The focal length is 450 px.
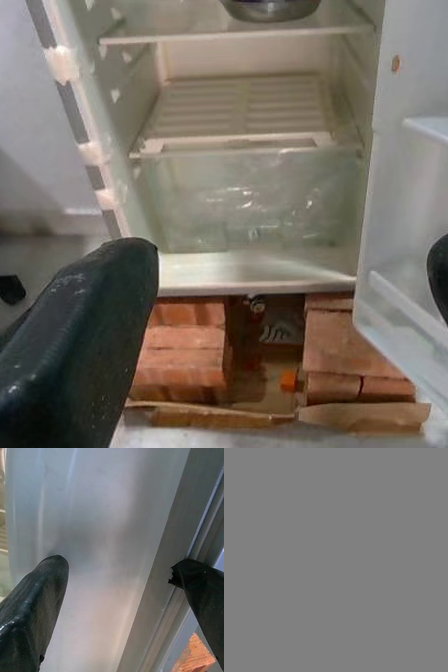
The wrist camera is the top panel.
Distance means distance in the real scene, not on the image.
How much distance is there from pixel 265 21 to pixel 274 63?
0.264 m

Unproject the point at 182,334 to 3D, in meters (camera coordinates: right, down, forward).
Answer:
(-0.081, 0.216, 0.884)

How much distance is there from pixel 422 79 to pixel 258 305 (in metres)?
0.691

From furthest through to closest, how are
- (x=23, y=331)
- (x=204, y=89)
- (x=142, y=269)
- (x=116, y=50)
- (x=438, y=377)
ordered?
1. (x=204, y=89)
2. (x=116, y=50)
3. (x=438, y=377)
4. (x=142, y=269)
5. (x=23, y=331)

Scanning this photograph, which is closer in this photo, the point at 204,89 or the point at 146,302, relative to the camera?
the point at 146,302

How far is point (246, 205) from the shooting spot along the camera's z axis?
823mm

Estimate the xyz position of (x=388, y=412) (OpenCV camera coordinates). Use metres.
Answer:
(0.301, 0.345, 0.781)

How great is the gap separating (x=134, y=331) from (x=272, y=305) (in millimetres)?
969

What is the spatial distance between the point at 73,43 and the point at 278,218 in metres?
0.436

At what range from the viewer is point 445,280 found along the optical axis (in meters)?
0.087

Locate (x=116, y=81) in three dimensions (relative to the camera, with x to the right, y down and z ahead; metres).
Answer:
(-0.163, -0.219, 0.717)

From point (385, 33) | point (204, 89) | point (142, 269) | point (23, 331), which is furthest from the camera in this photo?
point (204, 89)

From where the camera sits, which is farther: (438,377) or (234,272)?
(234,272)

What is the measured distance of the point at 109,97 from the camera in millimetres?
691

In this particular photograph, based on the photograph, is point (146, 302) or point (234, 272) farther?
point (234, 272)

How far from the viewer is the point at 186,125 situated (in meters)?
0.790

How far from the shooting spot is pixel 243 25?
2.127ft

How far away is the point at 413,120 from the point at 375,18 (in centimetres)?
23.7

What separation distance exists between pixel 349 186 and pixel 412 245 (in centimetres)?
22.9

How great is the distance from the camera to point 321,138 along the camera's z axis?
728 millimetres

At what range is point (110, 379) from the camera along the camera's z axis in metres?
0.075

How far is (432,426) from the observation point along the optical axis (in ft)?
2.646

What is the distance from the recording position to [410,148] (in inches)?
18.63
